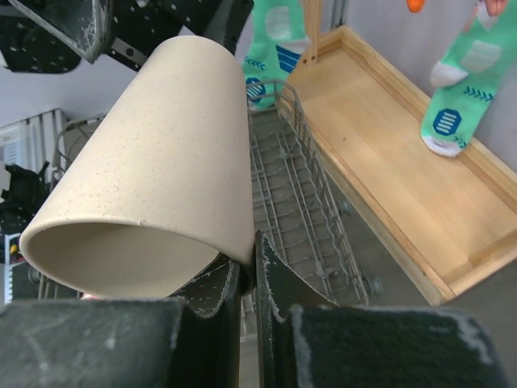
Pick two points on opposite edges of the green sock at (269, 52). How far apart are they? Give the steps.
True size ~ 8.9 cm
Edge pixels: (250, 49), (299, 58)
Size in the image = sqrt((299 - 250)**2 + (58 - 49)**2) = 50 px
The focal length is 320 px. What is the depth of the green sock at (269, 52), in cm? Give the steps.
Depth = focal length * true size / size in the image = 320 * 8.9 / 50 = 57.0 cm
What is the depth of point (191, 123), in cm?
12.6
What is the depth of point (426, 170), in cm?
57.6
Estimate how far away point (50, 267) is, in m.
0.119
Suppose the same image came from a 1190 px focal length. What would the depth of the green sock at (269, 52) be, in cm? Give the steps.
Depth = focal length * true size / size in the image = 1190 * 8.9 / 50 = 211.8 cm
